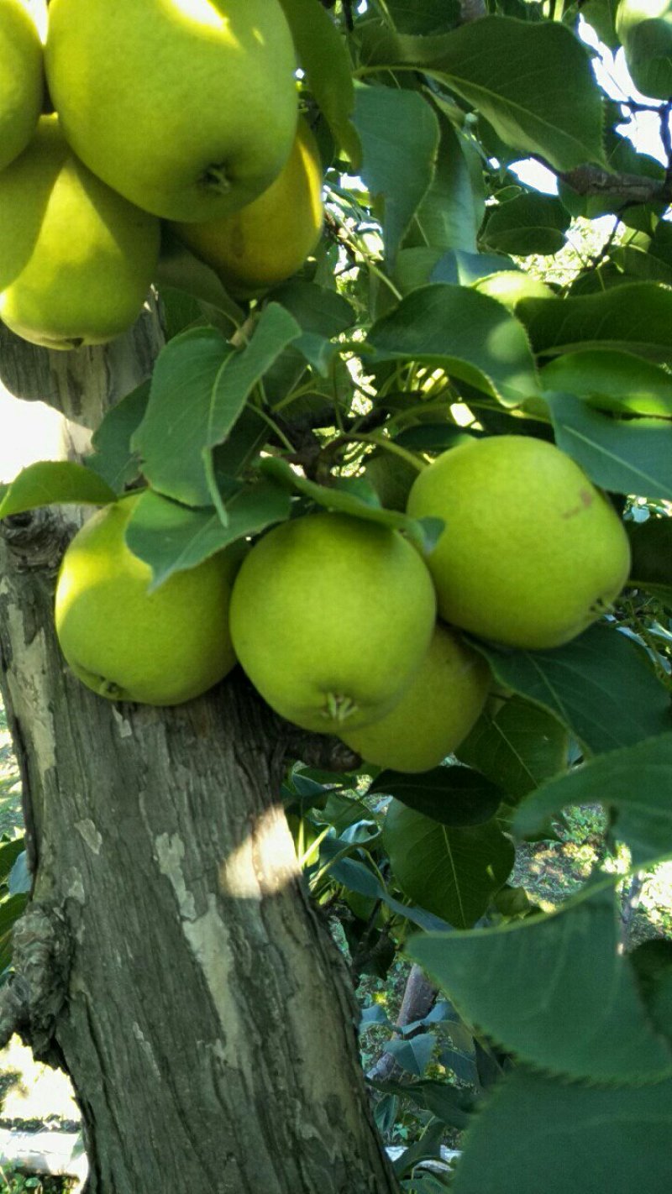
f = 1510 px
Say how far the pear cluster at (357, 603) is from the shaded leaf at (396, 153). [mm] ~202 millimetres
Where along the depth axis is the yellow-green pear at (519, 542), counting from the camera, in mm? ~523 millimetres
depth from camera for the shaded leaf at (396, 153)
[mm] ~601 millimetres
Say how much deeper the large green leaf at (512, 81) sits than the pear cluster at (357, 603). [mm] ~139 millimetres
